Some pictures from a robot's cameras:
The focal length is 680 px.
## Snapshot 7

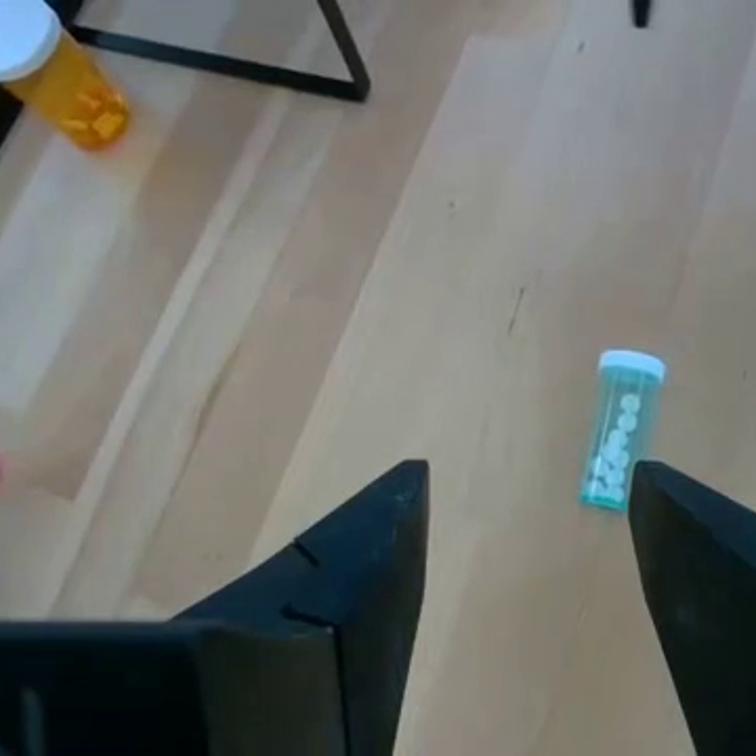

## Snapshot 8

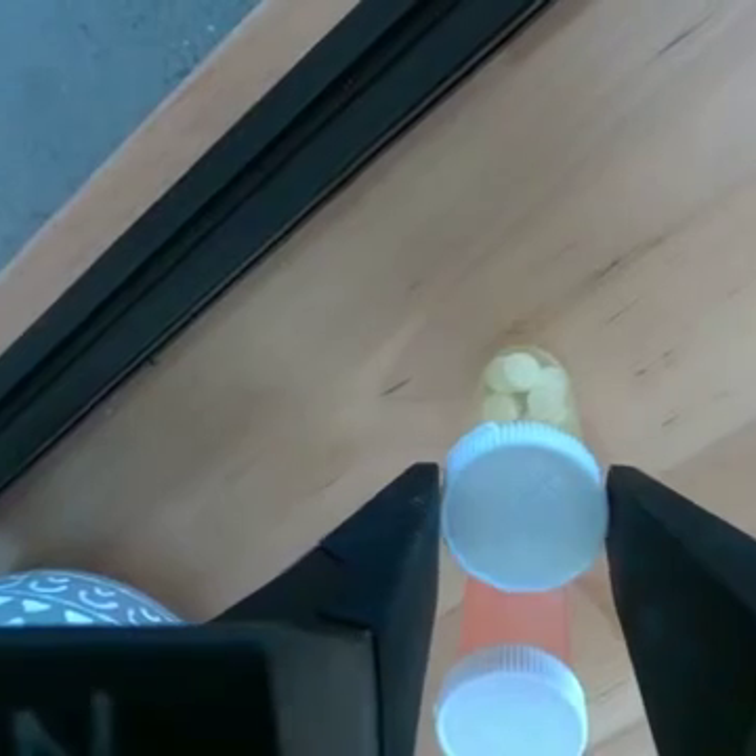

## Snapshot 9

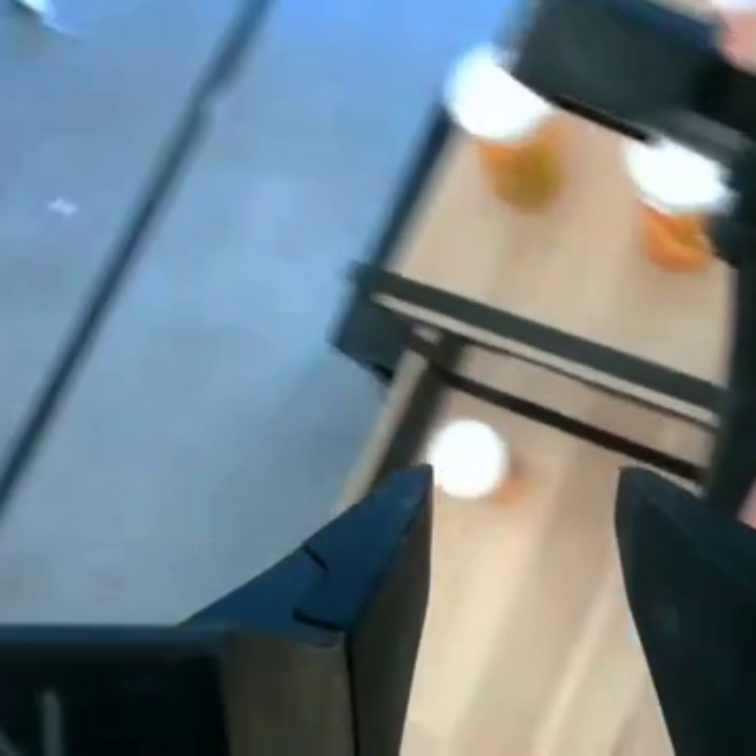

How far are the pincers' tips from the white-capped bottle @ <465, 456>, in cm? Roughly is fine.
29
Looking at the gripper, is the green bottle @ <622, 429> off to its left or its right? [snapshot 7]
right
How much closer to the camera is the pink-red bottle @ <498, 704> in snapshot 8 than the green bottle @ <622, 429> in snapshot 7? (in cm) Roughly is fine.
17
